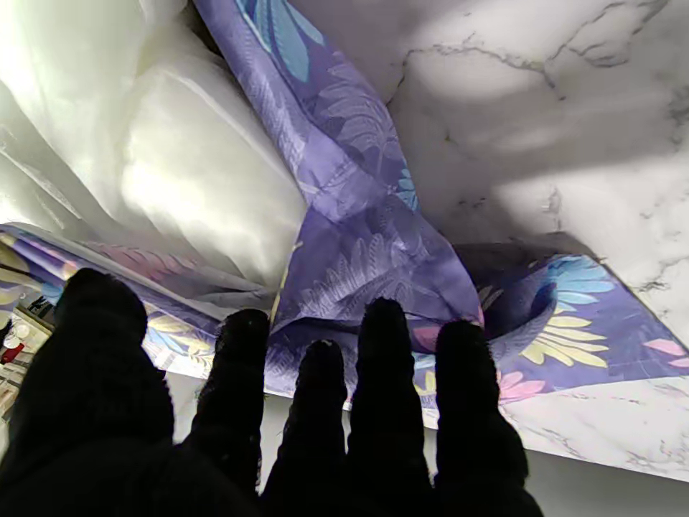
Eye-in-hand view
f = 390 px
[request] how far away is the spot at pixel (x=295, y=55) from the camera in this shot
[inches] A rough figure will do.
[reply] Approx. 7 inches
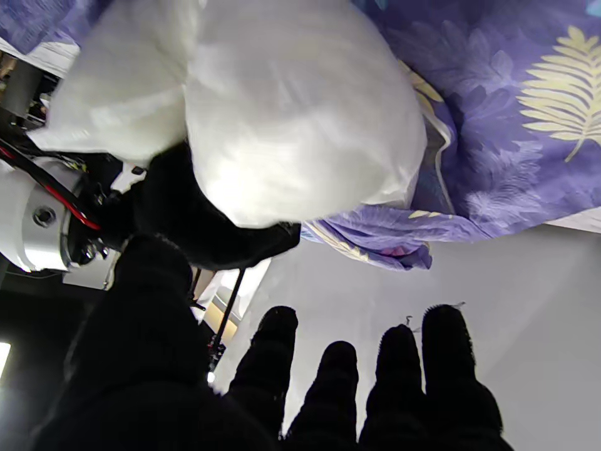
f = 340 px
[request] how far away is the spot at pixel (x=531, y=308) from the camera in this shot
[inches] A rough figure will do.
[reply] Approx. 16 inches
